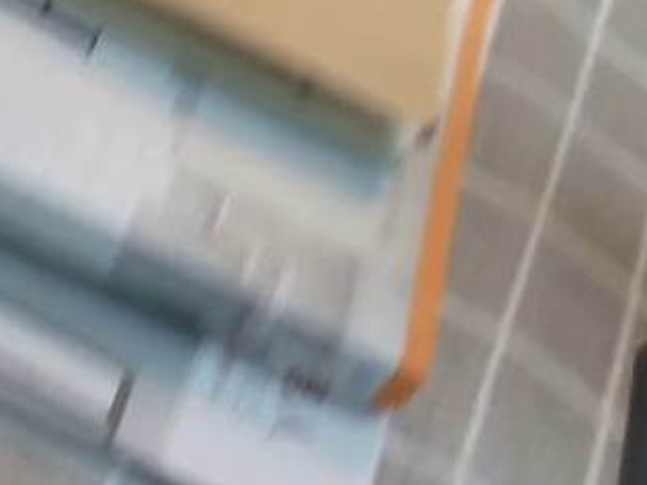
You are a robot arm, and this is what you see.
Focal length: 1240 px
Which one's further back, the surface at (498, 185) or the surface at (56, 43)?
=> The surface at (498, 185) is further.
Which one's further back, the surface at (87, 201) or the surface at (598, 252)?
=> The surface at (598, 252) is further.
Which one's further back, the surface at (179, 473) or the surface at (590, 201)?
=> The surface at (590, 201) is further.
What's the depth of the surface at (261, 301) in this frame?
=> I'd estimate 28.8 cm.
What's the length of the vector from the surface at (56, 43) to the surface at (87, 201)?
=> The distance is about 4.3 cm.
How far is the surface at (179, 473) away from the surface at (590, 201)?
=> Just about 17.6 cm.
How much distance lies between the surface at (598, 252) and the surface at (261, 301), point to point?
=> Somewhere around 13.8 cm.
